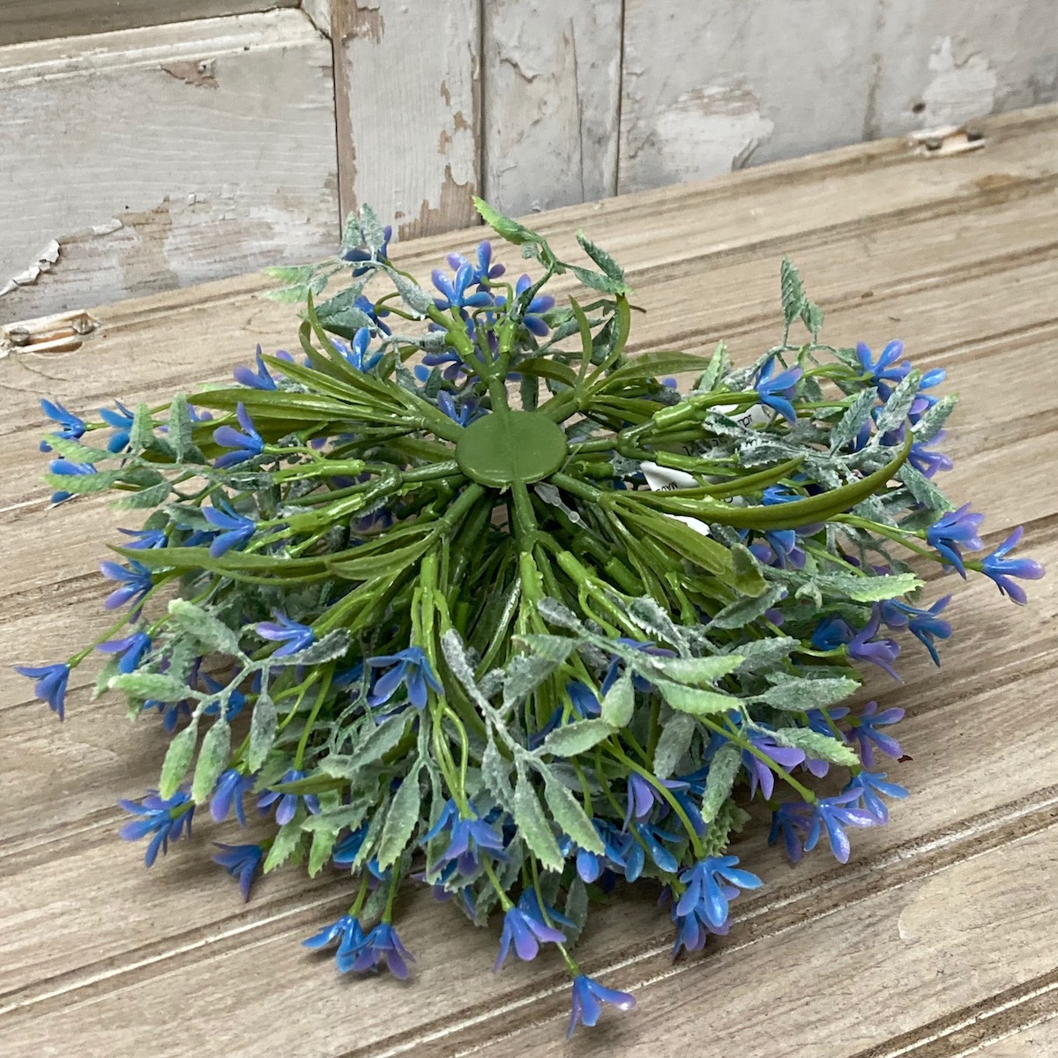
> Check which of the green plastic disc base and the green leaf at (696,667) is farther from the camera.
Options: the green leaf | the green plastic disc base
the green plastic disc base
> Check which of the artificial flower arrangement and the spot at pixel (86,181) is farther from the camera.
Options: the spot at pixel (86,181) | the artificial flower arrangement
the spot at pixel (86,181)
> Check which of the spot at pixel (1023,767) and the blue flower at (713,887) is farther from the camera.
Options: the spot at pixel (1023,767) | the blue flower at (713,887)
the spot at pixel (1023,767)
